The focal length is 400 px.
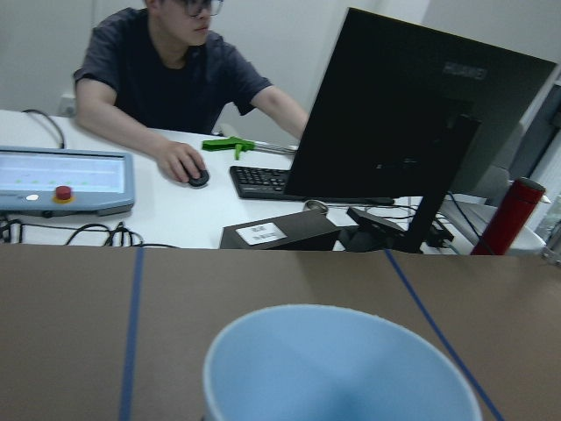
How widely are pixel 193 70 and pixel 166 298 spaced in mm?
851

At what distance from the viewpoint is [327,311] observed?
7.83 inches

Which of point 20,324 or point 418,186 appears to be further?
point 418,186

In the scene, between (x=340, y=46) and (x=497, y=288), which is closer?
(x=340, y=46)

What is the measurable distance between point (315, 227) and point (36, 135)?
2.400ft

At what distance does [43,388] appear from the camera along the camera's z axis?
36.8 cm

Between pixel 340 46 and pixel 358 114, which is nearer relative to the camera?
pixel 340 46

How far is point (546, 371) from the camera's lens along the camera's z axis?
54.1 cm

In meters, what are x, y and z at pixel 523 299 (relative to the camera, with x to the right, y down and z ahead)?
(0.407, 0.152, 0.676)

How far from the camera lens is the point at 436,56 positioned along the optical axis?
2.182ft

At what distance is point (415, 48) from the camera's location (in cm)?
63.9

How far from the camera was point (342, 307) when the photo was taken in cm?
55.7

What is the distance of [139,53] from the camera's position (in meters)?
1.117

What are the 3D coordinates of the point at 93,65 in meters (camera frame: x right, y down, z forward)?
(-0.489, -0.375, 1.053)

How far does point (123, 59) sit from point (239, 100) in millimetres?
340

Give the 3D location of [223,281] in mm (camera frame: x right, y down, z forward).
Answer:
(-78, 98, 546)

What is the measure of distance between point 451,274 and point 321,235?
237mm

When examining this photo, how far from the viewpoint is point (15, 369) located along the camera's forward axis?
37.8cm

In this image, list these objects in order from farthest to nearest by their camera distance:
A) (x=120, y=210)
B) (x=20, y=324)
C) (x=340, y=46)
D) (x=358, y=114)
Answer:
(x=120, y=210) → (x=358, y=114) → (x=340, y=46) → (x=20, y=324)

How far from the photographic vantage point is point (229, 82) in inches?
48.06

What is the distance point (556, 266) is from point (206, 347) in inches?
28.52

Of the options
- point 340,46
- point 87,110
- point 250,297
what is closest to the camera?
point 250,297

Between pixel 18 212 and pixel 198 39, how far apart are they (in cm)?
62.6
